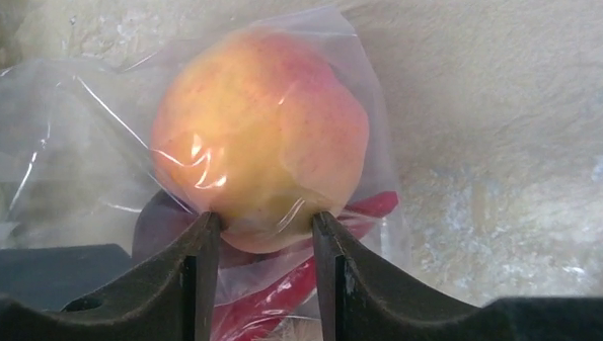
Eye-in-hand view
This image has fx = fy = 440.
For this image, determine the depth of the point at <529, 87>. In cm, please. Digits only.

16.9

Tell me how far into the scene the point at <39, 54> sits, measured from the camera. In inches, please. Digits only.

9.4

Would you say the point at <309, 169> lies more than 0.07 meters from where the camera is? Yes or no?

yes

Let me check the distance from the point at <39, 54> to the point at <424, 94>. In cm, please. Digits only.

21.2

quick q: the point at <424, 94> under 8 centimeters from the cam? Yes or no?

no

